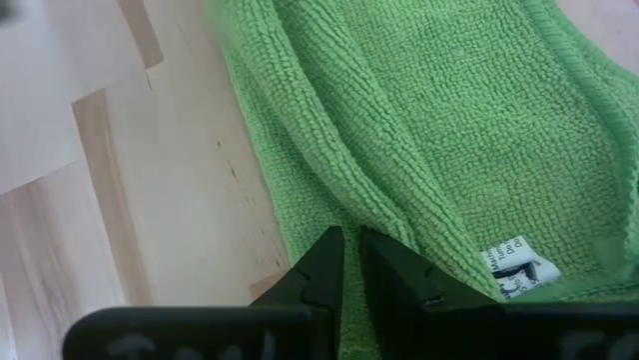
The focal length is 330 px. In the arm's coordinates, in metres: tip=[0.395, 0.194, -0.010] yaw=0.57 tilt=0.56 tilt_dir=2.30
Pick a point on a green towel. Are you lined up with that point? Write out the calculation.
Green towel: at (344, 214)
Where the gripper would land: (351, 236)
Offset right in the image ≈ -0.002 m
Offset up in the image ≈ 0.007 m
Image right, in the arm's axes = (cos(yaw), sin(yaw)) = (cos(0.57), sin(0.57)) = (0.842, 0.540)
Image up, in the arm's axes = (-sin(yaw), cos(yaw)) = (-0.540, 0.842)
Move = offset right * image right + offset up * image up = -0.002 * (0.842, 0.540) + 0.007 * (-0.540, 0.842) = (-0.005, 0.005) m
Goal = tip + move = (0.395, 0.194) + (-0.005, 0.005) = (0.390, 0.199) m
Distance to move = sqrt((-0.005)^2 + 0.005^2) = 0.007 m
Lined up (within 0.02 m)? 0.007 < 0.02, so yes
